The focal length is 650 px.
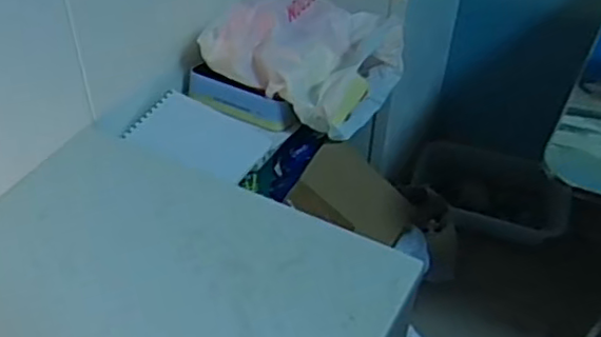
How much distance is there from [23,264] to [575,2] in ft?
3.388

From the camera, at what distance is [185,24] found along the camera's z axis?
3.500ft

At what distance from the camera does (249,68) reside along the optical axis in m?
1.028

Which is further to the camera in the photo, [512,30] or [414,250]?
[512,30]

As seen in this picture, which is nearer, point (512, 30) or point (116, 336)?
point (116, 336)

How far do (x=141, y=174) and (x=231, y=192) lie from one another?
0.427 ft

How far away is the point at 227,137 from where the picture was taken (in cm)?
101.9

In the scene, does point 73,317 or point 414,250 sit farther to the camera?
point 414,250

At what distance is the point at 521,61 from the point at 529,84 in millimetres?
50

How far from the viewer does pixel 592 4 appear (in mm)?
1211

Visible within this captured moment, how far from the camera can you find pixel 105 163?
882 millimetres

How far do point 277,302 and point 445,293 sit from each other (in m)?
0.704

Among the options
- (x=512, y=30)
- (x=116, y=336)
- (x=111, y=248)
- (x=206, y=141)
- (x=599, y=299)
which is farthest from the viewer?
(x=512, y=30)

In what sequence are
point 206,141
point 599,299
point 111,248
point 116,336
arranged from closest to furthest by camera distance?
point 116,336 < point 111,248 < point 206,141 < point 599,299

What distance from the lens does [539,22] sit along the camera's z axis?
1.312 metres

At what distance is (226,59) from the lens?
102.0 cm

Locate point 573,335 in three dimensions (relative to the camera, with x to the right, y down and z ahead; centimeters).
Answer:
(46.7, 29.4, 124.3)

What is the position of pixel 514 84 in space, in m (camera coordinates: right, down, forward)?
(0.422, -0.171, 1.412)

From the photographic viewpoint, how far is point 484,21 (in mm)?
1372

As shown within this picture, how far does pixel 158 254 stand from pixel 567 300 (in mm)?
807

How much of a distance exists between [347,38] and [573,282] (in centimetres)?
60.5

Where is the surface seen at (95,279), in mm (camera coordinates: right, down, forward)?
(-235, 128, 713)

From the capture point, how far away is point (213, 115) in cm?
104.9
